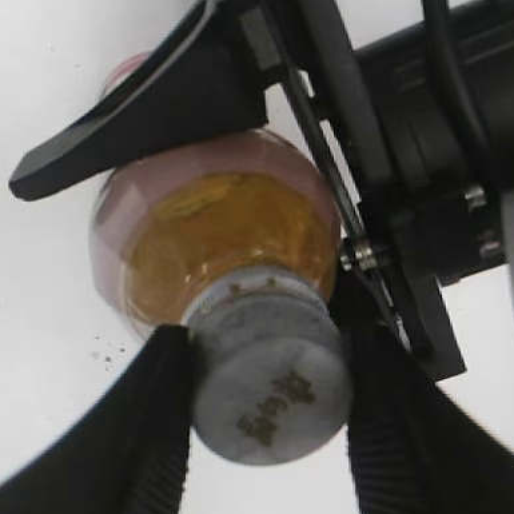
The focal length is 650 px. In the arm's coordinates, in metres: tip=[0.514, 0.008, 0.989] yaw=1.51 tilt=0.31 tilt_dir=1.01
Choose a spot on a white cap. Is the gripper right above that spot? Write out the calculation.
White cap: at (274, 393)
Spot straight below the gripper: (273, 378)
Offset right in the picture ~ -0.002 m
Offset up in the picture ~ 0.005 m (measured in the arm's xy plane; from this camera angle, the point appears below the landing spot)
Picture right, in the arm's axes = (cos(yaw), sin(yaw)) = (cos(1.51), sin(1.51)) = (0.061, 0.998)
Picture up, in the arm's axes = (-sin(yaw), cos(yaw)) = (-0.998, 0.061)
Move = offset right * picture right + offset up * picture up = -0.002 * (0.061, 0.998) + 0.005 * (-0.998, 0.061) = (-0.005, -0.002) m
Target = tip + move = (0.514, 0.008) + (-0.005, -0.002) = (0.509, 0.006) m
Length of the move = sqrt((-0.005)**2 + (-0.002)**2) = 0.005 m
Lined up (within 0.02 m)? 0.005 < 0.02, so yes
